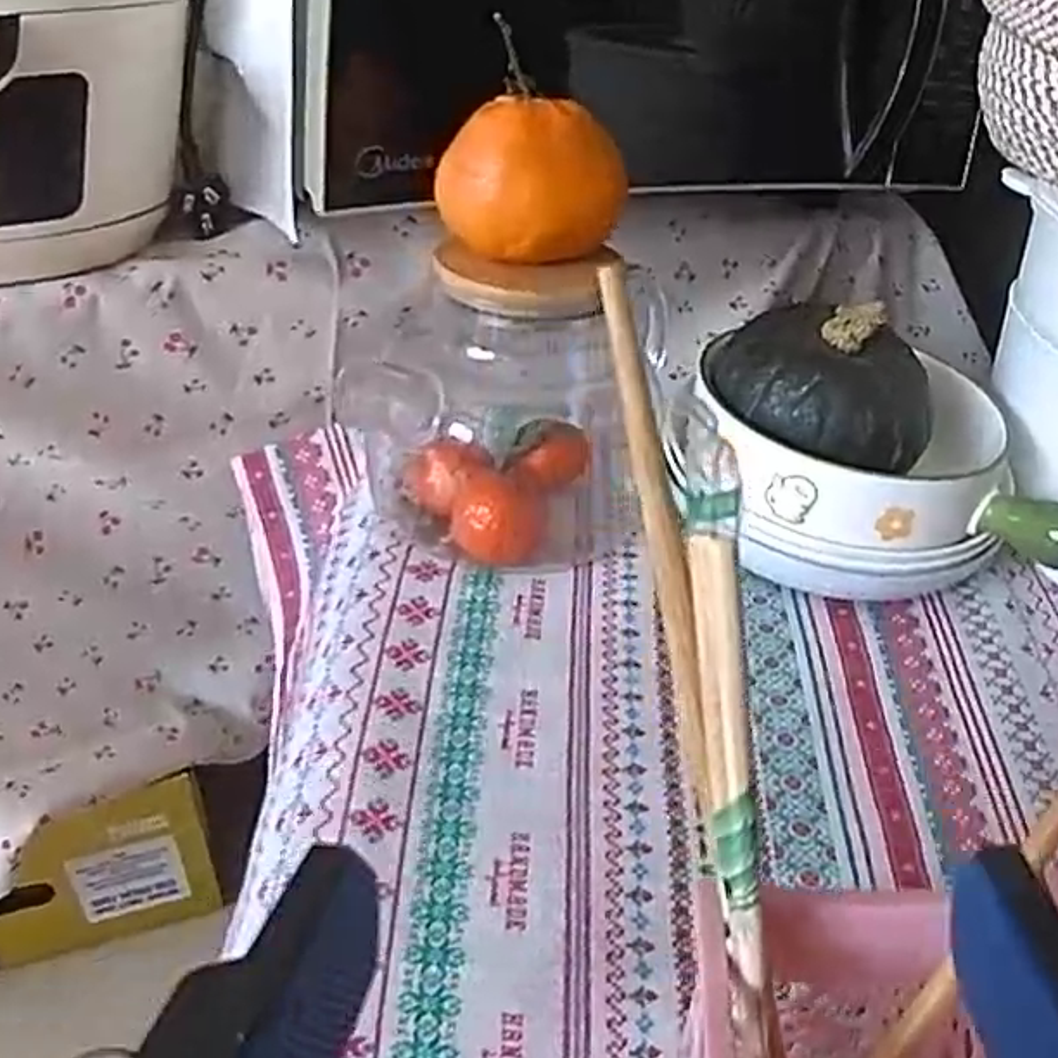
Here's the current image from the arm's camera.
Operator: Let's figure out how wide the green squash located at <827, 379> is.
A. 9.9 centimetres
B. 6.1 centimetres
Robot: A
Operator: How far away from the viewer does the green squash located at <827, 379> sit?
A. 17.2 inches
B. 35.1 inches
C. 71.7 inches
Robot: A
